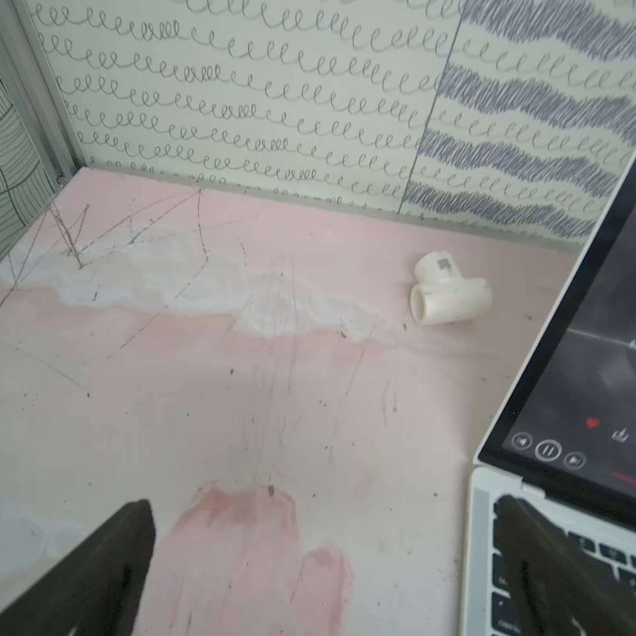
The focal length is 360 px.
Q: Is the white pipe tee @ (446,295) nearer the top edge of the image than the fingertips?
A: Yes.
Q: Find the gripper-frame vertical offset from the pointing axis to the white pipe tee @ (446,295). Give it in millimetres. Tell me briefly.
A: Go 36 mm down.
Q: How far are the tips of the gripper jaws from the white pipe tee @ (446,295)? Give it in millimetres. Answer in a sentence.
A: The separation between the fingertips and the white pipe tee @ (446,295) measures 241 mm.
